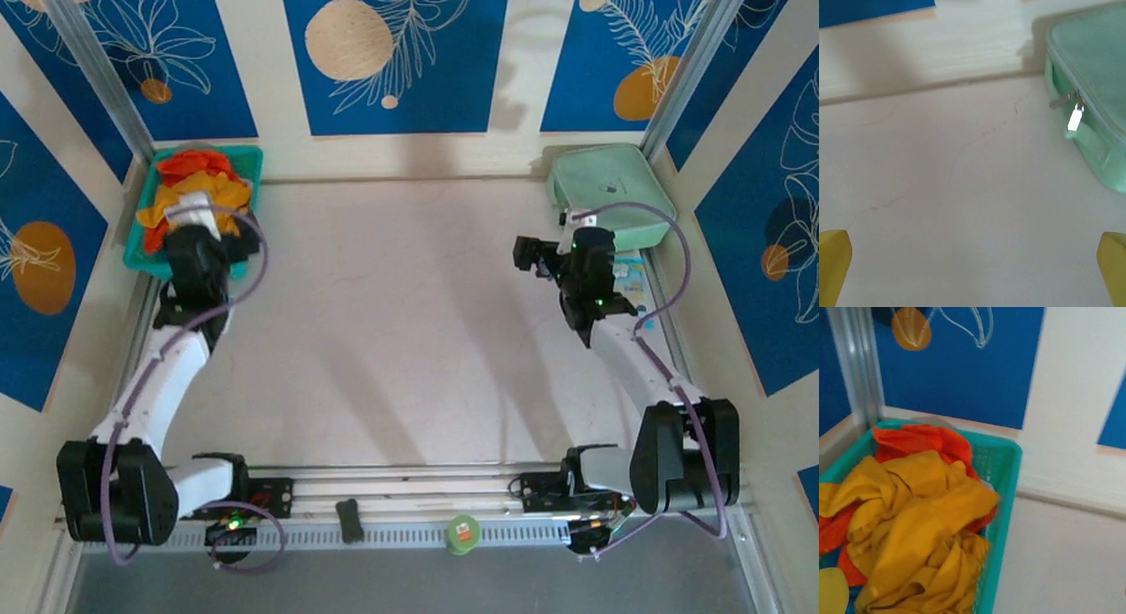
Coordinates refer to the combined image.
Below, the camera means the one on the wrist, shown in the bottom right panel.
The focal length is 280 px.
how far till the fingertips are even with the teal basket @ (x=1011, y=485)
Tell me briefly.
Something like 285mm.

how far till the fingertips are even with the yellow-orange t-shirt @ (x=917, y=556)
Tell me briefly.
Something like 174mm.

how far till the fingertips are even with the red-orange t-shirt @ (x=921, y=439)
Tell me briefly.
Something like 367mm.

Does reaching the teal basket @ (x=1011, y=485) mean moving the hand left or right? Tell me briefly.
Should be right.

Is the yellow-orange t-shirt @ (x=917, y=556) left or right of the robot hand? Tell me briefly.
Left, judging by the image.

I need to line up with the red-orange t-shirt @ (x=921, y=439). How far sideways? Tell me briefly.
102mm to the left to line up with the red-orange t-shirt @ (x=921, y=439).

